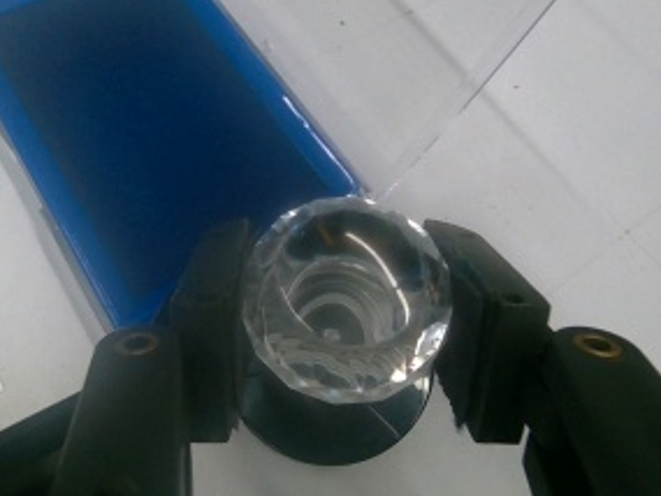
<question>Is the point at 349,258 more than 4.8cm from where the picture was taken? Write 1 for yes and 0 for no.</question>
<answer>1</answer>
<question>distance camera the point at 98,158</question>
<answer>14.9cm</answer>
<question>Which one is more distant from the lens: the point at 632,355 or the point at 583,31?</question>
<answer>the point at 583,31</answer>
<question>What distance is the point at 516,314 from the camera at?</question>
<answer>7.6cm</answer>
<question>Tell me if the point at 381,119 is nearer to the camera than 10cm. Write 1 for yes and 0 for no.</question>
<answer>0</answer>
<question>depth from camera for the point at 362,323</question>
<answer>8.8cm</answer>
<question>dist the point at 583,31 to the point at 516,314?</question>
<answer>19.6cm</answer>
